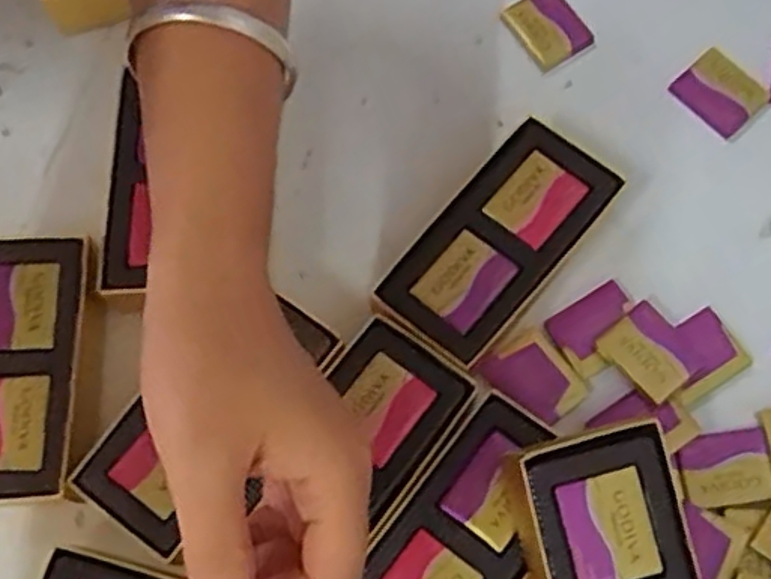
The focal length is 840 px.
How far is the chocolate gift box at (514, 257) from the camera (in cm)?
38.4
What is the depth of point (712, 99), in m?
0.41
